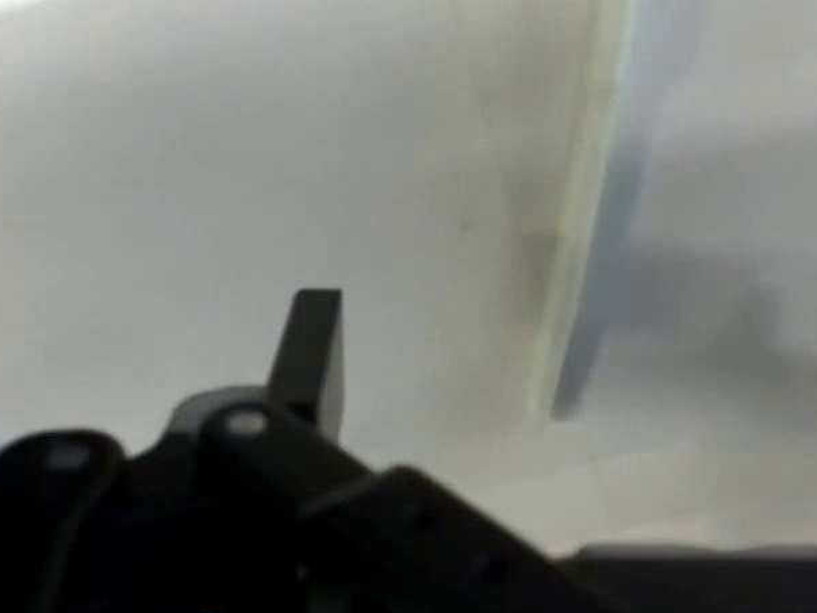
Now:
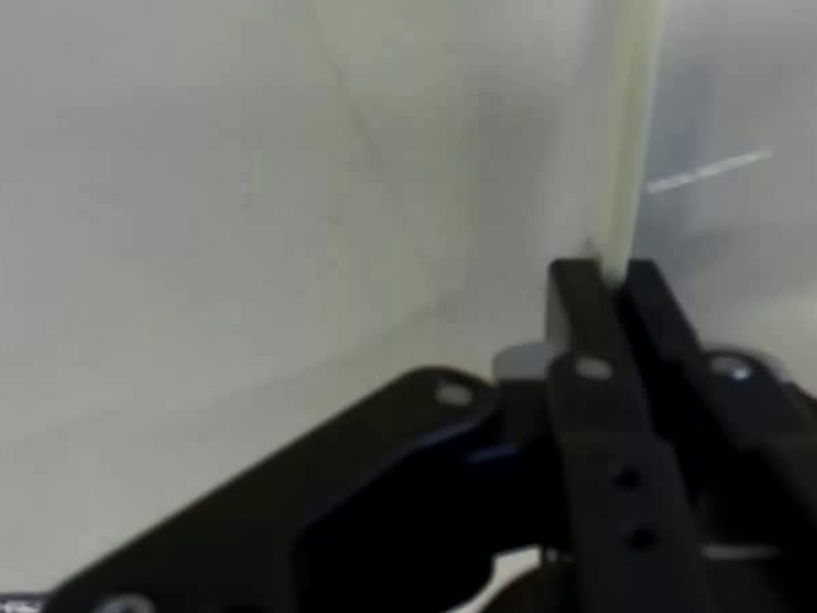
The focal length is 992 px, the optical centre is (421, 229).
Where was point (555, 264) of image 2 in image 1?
moved
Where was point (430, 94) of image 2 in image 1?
[559, 129]
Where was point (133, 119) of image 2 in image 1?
[317, 119]
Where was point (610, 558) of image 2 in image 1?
on the gripper
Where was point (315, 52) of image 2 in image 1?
[470, 83]
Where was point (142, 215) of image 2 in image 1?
[310, 199]
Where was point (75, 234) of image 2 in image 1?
[255, 207]
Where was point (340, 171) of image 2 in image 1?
[475, 184]
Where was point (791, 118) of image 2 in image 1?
out of view
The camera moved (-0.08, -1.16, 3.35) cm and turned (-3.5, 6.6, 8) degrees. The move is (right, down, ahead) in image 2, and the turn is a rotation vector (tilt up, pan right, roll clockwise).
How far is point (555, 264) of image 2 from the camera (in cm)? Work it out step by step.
In image 1: it moved, so can't triangulate
Depth by eye ~ 16.4 cm
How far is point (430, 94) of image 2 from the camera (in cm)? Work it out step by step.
In image 1: (559, 129)
Lens distortion: small
Corrected for the turn = (559, 129) rotated by (3.5, -6.6, -8) degrees = (425, 58)
Parallax in y = 58 - 94 = -36 px
Pixels from centre = 58 - 229 = -171 px
Depth = (focal length * move down - pixels from centre * move ahead) / parallax = (992 * (-1.16) - (-171) * 3.35) / (-36) = (-1150.72 - (-572.85)) / (-36) = -577.87 / (-36) = 16.1 cm
